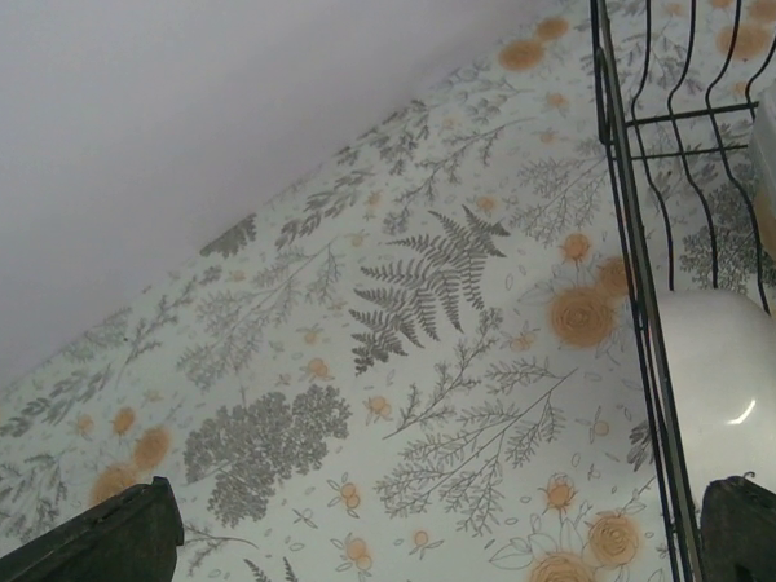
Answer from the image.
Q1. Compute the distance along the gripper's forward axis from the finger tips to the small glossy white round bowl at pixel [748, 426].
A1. That'd be 4.7 inches.

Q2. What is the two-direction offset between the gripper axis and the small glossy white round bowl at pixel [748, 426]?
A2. Aligning the claw with the small glossy white round bowl at pixel [748, 426] in gripper coordinates takes 5.1 inches right and 2.7 inches down.

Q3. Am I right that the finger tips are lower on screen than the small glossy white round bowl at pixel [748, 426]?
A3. Yes.

